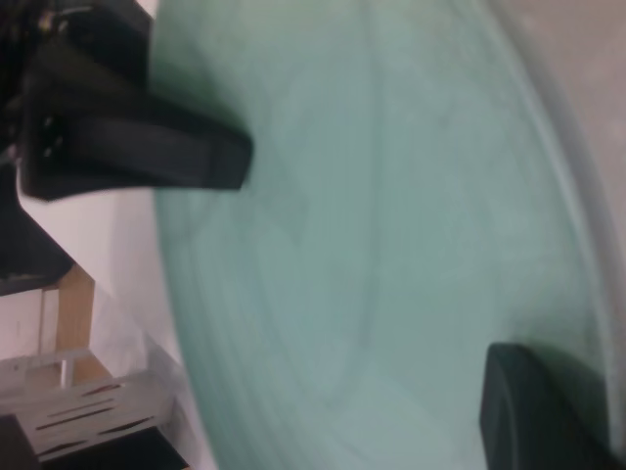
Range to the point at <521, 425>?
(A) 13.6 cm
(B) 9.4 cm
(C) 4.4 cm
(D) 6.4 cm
(B) 9.4 cm
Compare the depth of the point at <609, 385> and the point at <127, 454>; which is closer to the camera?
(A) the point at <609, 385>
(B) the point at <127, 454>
(A) the point at <609, 385>
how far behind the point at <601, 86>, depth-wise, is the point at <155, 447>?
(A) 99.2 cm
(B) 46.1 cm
(A) 99.2 cm
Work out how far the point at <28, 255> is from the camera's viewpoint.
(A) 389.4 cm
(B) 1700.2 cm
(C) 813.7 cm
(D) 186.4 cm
(D) 186.4 cm
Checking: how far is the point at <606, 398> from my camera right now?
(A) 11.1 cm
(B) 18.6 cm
(A) 11.1 cm
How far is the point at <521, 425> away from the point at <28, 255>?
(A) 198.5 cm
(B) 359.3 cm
(A) 198.5 cm
